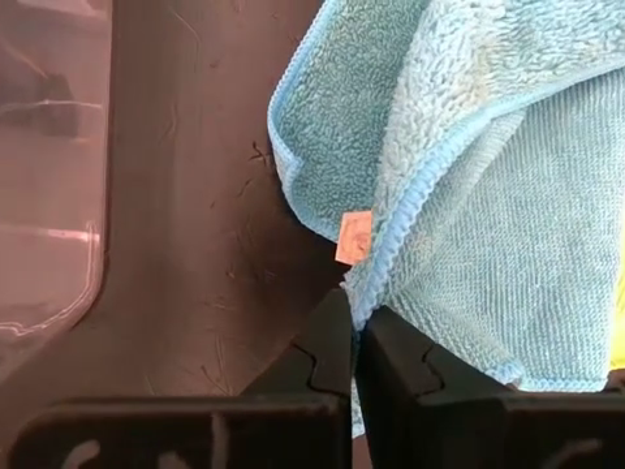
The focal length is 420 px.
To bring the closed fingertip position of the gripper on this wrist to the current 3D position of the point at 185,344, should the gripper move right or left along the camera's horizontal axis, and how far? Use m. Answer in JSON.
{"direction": "left", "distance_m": 0.057}

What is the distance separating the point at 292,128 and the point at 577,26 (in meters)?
0.093

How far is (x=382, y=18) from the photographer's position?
13.9 cm

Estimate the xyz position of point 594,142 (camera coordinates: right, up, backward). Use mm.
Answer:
(97, 32, -145)

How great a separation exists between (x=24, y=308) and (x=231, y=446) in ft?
0.481

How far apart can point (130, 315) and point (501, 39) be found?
151 millimetres

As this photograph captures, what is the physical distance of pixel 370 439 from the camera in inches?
3.35

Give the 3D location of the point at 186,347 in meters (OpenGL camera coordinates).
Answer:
(-0.046, -0.042, -0.155)

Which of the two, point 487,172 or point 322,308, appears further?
point 487,172

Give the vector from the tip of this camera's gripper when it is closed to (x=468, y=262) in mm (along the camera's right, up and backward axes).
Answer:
(42, 11, -32)

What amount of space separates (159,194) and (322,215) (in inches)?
2.34

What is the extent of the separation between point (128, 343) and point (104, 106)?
0.280 ft

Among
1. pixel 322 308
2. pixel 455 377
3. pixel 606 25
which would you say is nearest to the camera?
pixel 455 377

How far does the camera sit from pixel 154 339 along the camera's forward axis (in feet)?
0.502

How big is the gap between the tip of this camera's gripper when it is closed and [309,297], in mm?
51

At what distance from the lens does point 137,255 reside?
0.152m

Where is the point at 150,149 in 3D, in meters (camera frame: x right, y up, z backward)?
(-0.058, 0.031, -0.152)

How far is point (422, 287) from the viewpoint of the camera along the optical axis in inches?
5.26

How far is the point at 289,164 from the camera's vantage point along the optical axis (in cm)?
14.3

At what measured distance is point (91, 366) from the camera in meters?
0.151

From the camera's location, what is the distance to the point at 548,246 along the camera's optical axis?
145mm

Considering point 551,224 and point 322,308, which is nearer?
point 322,308

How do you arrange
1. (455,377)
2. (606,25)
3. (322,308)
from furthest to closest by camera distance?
(606,25), (322,308), (455,377)

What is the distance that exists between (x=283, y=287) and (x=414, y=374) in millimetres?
98

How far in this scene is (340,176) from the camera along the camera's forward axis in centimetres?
14.8

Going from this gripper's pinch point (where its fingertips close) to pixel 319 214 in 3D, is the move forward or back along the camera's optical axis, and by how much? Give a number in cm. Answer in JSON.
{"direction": "forward", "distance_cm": 4.3}

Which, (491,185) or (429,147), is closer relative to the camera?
(429,147)
